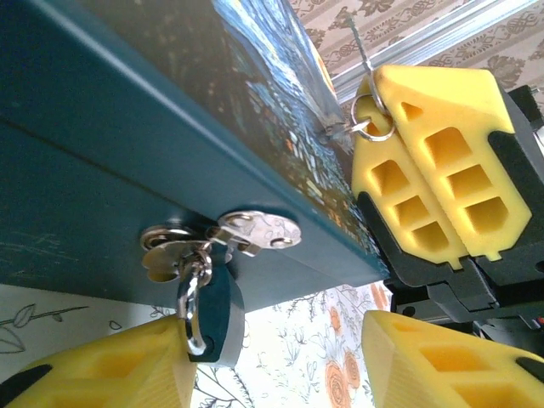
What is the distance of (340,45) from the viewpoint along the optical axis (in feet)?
1.972

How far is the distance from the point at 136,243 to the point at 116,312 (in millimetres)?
43

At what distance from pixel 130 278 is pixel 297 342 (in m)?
0.135

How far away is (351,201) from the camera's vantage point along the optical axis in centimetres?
10.7

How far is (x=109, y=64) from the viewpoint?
0.036 meters

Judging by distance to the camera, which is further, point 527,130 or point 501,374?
point 527,130

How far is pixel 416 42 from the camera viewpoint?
24.47 inches

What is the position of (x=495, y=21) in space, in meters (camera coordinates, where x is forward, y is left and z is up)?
(0.584, -0.394, 0.326)

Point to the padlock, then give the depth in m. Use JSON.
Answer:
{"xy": [214, 317], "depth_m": 0.083}

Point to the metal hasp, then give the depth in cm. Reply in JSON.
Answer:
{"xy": [256, 232], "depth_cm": 6.7}

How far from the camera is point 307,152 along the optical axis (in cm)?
8.0

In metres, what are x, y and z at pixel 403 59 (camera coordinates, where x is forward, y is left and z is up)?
(0.636, -0.249, 0.280)

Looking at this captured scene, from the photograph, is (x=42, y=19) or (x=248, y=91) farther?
(x=248, y=91)

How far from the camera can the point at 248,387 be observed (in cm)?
14.3

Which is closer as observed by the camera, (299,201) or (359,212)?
(299,201)

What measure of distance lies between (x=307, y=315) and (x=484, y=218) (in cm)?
14.8

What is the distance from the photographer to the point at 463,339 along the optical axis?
2.83 inches

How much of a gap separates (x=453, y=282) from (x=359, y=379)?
19.0 cm

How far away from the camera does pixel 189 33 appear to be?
50mm

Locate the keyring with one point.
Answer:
(371, 119)
